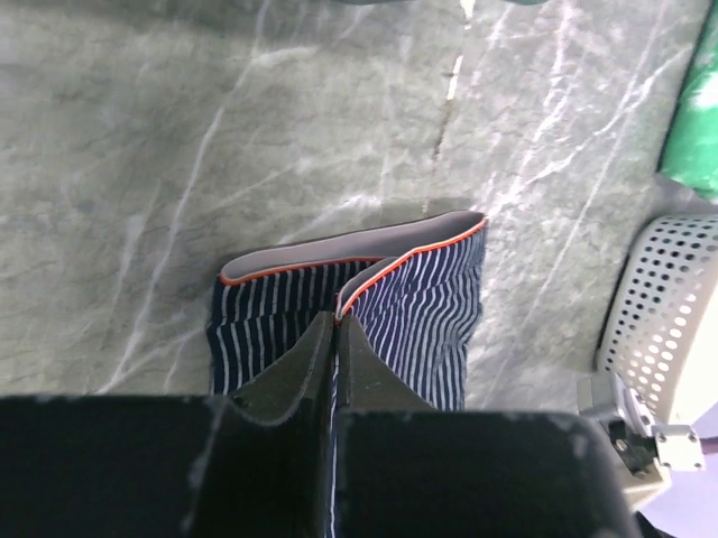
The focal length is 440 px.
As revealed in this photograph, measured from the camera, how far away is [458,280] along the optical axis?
0.859ft

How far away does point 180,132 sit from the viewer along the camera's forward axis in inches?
6.16

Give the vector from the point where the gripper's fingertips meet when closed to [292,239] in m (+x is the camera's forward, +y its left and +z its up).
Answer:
(0.050, 0.024, 0.032)

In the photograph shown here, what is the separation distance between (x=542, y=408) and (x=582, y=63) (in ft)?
1.030

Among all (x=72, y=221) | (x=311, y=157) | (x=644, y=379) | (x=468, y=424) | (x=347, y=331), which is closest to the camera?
(x=468, y=424)

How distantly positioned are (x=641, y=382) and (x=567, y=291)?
14.0 cm

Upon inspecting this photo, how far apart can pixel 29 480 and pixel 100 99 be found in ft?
0.467

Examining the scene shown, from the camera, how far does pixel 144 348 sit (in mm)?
173

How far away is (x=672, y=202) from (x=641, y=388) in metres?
0.209

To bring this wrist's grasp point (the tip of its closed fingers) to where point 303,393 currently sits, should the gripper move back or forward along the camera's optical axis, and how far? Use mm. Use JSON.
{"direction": "back", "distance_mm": 68}

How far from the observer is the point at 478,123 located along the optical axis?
0.250 meters

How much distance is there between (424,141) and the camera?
229 millimetres

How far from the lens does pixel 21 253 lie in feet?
0.457

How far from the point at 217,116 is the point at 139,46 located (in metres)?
0.032

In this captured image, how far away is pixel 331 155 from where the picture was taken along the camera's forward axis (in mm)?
198

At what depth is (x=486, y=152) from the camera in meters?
0.262

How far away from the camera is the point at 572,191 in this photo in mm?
338

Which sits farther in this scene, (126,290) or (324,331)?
(126,290)

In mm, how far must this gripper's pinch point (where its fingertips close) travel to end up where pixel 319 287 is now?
58

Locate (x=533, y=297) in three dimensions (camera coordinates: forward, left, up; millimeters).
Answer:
(352, -142, -21)

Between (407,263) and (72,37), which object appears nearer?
(72,37)

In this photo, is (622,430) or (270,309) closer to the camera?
(270,309)

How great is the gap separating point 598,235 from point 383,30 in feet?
0.966

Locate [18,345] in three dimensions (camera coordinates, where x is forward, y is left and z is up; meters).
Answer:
(0.146, 0.114, -0.025)

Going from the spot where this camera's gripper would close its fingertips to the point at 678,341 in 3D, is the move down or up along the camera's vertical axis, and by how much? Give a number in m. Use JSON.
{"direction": "down", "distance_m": 0.046}

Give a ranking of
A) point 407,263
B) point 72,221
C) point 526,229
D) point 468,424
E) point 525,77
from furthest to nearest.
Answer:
point 526,229
point 525,77
point 407,263
point 72,221
point 468,424

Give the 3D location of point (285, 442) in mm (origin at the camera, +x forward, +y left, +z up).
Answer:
(46, 8, -18)
